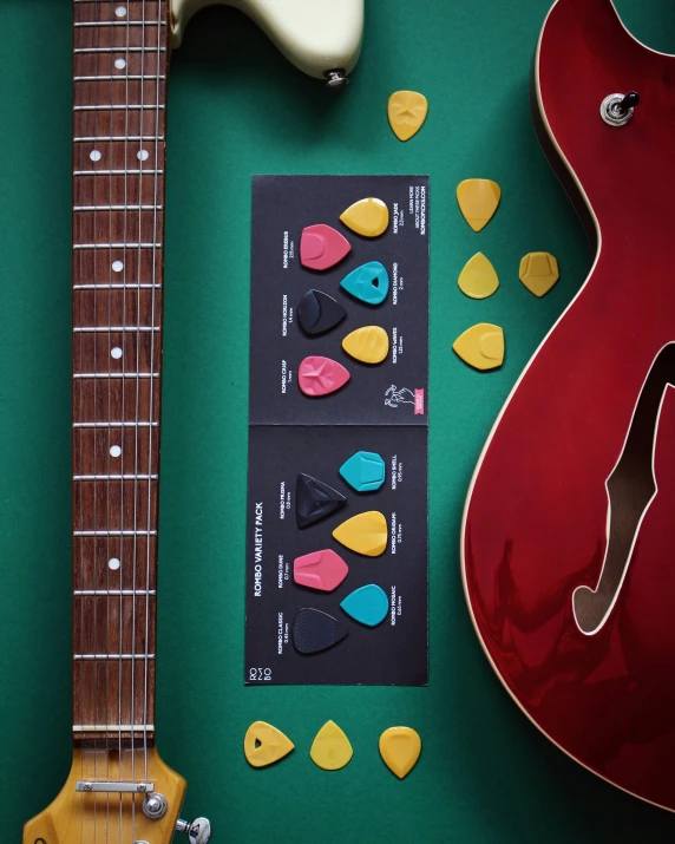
Prompt: Report the depth value at the loose yellow pick @ (331, 747). Give it in centimetres. Round it. Say it as you would aloud.
Response: Seventy-three centimetres.

Prompt: Is the separation between the upper black card panel @ (294, 280) and the camera under 50 centimetres? Return a boolean.
Response: False

Prompt: Under 40 centimetres from the camera, the lower black card panel @ (292, 542)? Return a boolean.
Response: False

Prompt: Let me know the depth of the guitar pick set @ (336, 431). Give it in centimetres. Round it. Say it as you would aloud.
Response: Seventy-four centimetres.

Prompt: What's the length of the vector from the upper black card panel @ (294, 280) to the loose yellow pick @ (331, 747)? Give it in centimetres. Round it. Say it as you would aloud.
Response: Twenty-eight centimetres.

Prompt: how far apart the pink guitar pick @ (320, 570) and the guitar pick set @ (336, 431)
Give it in centimetres. Round it. Say it as you would aloud.
Response: Eight centimetres.

